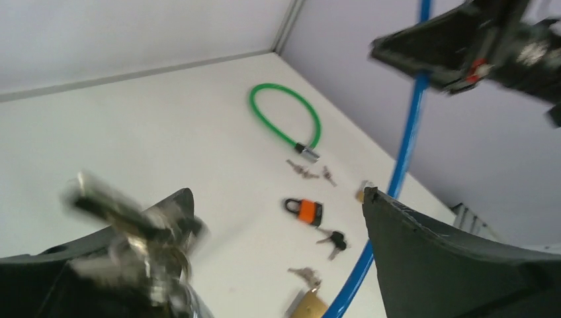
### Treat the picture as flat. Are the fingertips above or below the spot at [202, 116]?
In the picture, the fingertips are below the spot at [202, 116].

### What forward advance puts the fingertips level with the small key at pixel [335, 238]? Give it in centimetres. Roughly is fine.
The approach depth from the fingertips to the small key at pixel [335, 238] is about 14 centimeters.

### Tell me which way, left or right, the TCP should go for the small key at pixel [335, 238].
In this image, the small key at pixel [335, 238] sits on the gripper's right.

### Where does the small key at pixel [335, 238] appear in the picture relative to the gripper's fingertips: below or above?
The small key at pixel [335, 238] appears below the gripper's fingertips in the picture.

